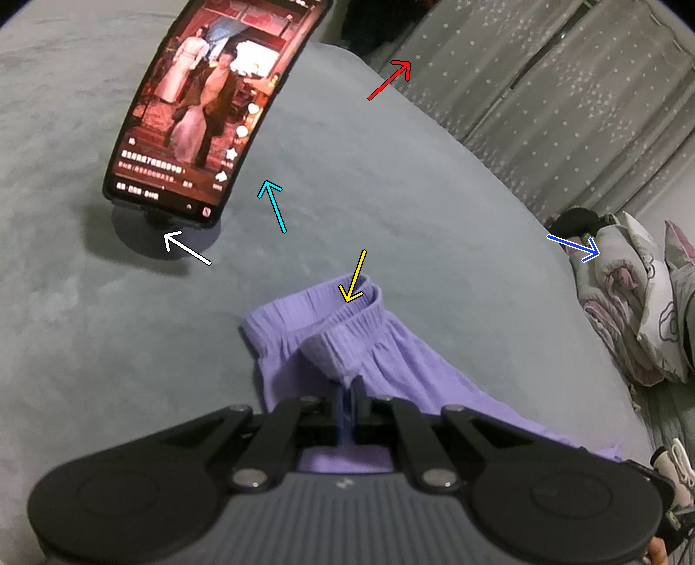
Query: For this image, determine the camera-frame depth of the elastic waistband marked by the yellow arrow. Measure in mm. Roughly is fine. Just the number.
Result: 212
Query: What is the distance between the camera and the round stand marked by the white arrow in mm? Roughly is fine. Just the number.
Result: 188
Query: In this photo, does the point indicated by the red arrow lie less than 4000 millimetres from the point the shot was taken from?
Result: yep
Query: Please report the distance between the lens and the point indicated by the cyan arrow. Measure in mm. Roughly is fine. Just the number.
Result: 282
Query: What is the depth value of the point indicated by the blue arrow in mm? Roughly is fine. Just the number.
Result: 898
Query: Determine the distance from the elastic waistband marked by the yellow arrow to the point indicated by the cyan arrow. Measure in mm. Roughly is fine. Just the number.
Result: 152
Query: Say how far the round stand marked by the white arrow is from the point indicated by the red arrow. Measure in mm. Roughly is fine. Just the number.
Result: 2416
